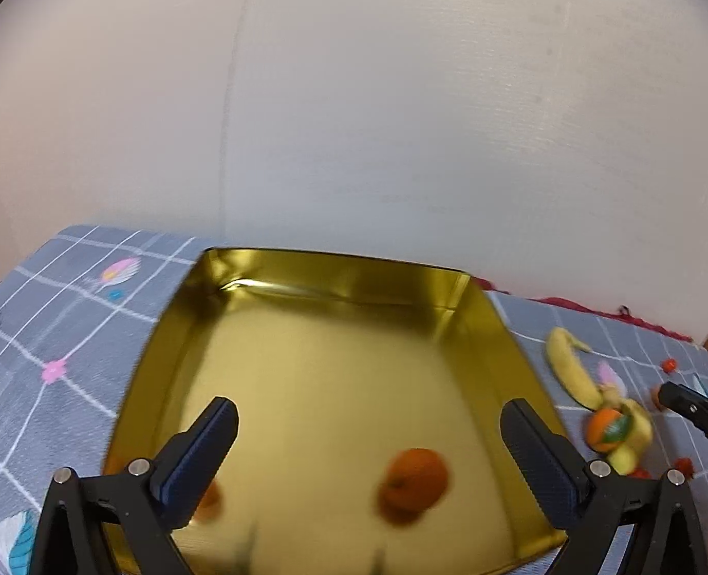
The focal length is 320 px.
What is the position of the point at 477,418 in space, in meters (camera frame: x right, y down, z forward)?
(0.098, 0.103, 0.221)

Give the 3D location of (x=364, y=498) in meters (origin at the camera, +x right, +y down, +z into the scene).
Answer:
(0.005, 0.127, 0.160)

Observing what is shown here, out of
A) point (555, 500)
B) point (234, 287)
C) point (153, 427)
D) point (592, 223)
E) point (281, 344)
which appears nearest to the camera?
point (555, 500)

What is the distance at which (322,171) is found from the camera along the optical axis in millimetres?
378

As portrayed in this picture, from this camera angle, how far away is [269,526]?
0.136m

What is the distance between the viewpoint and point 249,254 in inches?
11.34

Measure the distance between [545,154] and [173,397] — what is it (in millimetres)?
472

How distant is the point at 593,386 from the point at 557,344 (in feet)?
0.208

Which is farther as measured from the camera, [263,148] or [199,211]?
[199,211]

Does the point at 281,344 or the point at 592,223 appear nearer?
the point at 281,344

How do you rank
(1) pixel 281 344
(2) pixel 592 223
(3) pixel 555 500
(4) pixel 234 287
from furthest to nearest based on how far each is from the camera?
(2) pixel 592 223
(4) pixel 234 287
(1) pixel 281 344
(3) pixel 555 500

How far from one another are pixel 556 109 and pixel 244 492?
0.491m

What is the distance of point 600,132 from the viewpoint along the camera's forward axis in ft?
0.945

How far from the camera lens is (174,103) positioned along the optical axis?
1.078 ft

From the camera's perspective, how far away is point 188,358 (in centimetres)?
22.5

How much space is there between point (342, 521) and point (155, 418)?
0.439ft

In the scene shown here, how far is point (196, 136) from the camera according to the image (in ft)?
1.173

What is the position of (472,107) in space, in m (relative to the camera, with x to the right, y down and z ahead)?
(0.137, -0.217, 0.311)

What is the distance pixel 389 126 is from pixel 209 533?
0.411 meters

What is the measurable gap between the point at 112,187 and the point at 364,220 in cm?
43.1

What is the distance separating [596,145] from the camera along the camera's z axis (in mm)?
299

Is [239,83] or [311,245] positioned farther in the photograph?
[311,245]

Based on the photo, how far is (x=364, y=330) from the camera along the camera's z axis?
0.287 metres
